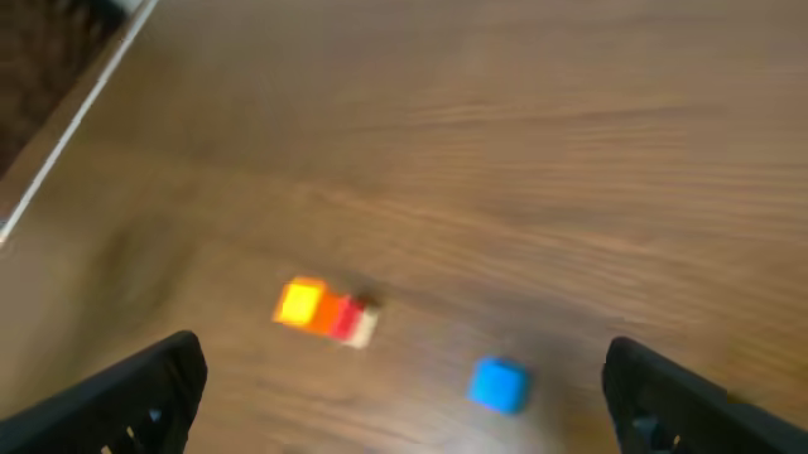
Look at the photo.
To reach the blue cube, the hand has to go right.
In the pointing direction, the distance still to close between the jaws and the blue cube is 10.2 centimeters.
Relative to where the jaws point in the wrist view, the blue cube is 12.1 centimeters down.
